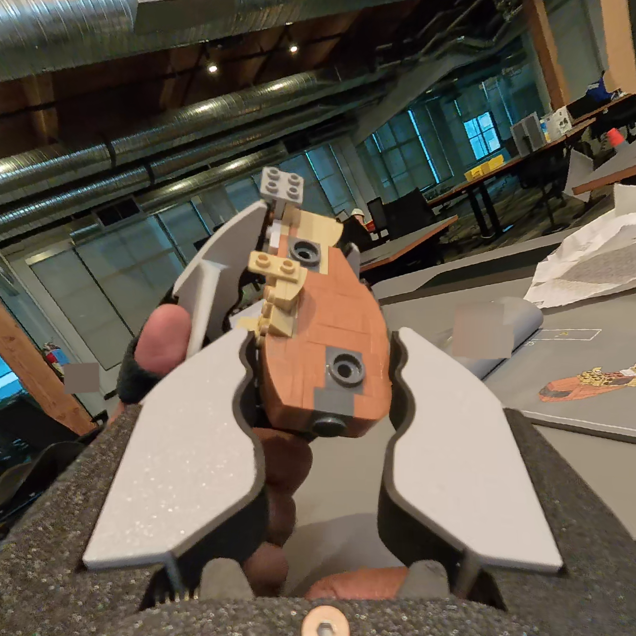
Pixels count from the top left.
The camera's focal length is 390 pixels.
| closer one (the spot at pixel (178, 325), the spot at pixel (532, 224)) | The spot at pixel (178, 325). |
| estimated depth of the spot at pixel (364, 323) | 0.13 metres. |
| true distance the spot at pixel (158, 140) to the spot at pixel (178, 325) | 5.37 metres. |
